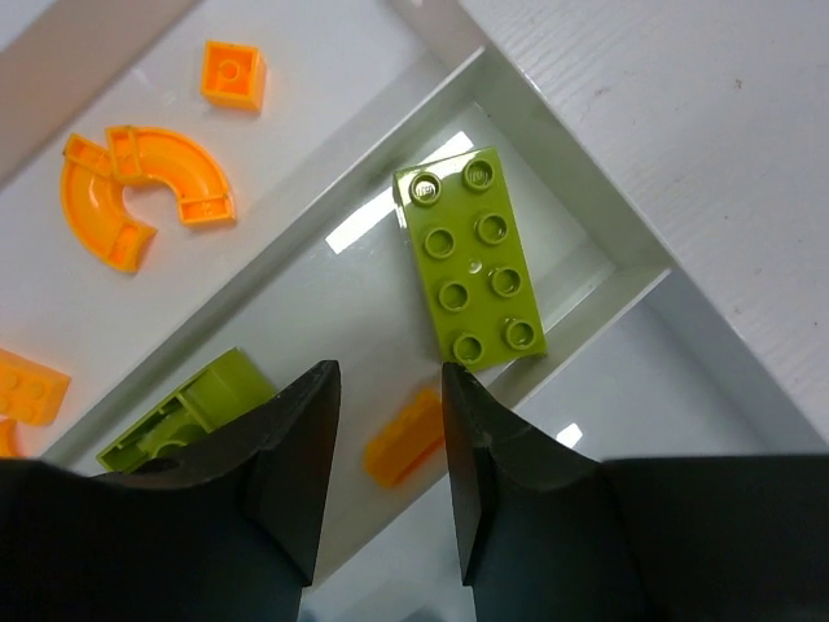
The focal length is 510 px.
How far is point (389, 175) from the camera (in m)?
0.164
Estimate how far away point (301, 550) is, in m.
0.098
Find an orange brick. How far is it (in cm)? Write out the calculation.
Position in the image: (33, 389)
Endpoints: (13, 419), (36, 363)
Span in the image = √((36 − 13)² + (419 − 363)²) = 61 px
True span ≈ 1.8 cm
Distance = focal length × true span ÷ span in the image = 510 × 1.8 ÷ 61 = 15.0 cm
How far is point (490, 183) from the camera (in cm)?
14.5
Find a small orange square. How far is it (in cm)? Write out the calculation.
Position in the image: (235, 70)
Endpoints: (203, 72), (265, 80)
Span in the image = √((265 − 203)² + (80 − 72)²) = 63 px
True span ≈ 1.8 cm
Distance = focal length × true span ÷ span in the image = 510 × 1.8 ÷ 63 = 14.6 cm
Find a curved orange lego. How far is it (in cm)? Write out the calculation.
Position in the image: (148, 154)
Endpoints: (106, 130), (233, 211)
Span in the image = √((233 − 106)² + (211 − 130)²) = 151 px
True span ≈ 4.2 cm
Distance = focal length × true span ÷ span in the image = 510 × 4.2 ÷ 151 = 14.2 cm
